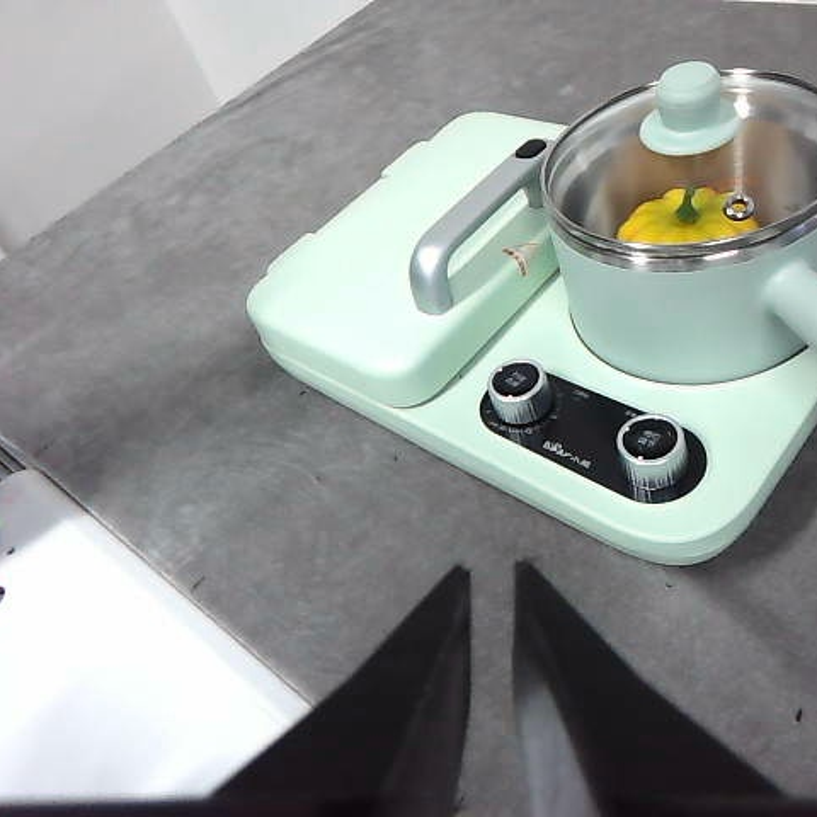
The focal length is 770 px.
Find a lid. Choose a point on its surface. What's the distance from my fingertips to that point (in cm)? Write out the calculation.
Where the fingertips would meet: pixel (494, 590), depth: about 12.3 cm
Lid: pixel (759, 137), depth: about 40.3 cm
Ahead = object depth - fingertip depth = 40.3 - 12.3 = 28.0 cm
Right of the fingertips: about 14.1 cm
Down from the fingertips: about -17.0 cm
Total distance = sqrt(ahead^2 + right^2 + down^2) = sqrt(28.0^2 + 14.1^2 + (-17.0)^2) = 35.7 cm
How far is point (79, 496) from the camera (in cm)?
55.4
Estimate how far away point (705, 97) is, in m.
0.36
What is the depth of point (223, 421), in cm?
56.9
